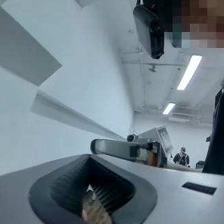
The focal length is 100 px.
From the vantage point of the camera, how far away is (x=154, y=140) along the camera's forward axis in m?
0.241

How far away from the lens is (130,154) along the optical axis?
192 millimetres

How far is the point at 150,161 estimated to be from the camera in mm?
216

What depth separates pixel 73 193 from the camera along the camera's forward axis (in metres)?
0.077

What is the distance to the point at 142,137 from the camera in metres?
0.263

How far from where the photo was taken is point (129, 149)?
19.2 cm
